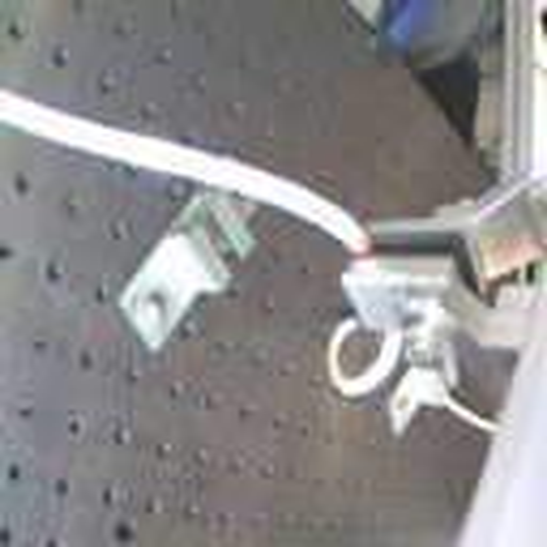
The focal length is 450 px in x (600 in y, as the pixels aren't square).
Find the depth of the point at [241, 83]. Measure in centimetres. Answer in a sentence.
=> The point at [241, 83] lies at roughly 25.6 cm from the camera.
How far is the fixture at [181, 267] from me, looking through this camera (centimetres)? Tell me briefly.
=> The depth of the fixture at [181, 267] is 23.0 cm.
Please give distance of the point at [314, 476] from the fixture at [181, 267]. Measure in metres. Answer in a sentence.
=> The 3D distance between the point at [314, 476] and the fixture at [181, 267] comes to 0.145 m.
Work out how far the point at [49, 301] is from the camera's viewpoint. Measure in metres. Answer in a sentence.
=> In this image, the depth of the point at [49, 301] is roughly 0.191 m.
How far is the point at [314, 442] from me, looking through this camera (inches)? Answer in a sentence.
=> Measured from the camera, the point at [314, 442] is 11.5 in away.
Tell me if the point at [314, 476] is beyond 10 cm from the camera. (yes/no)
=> Yes
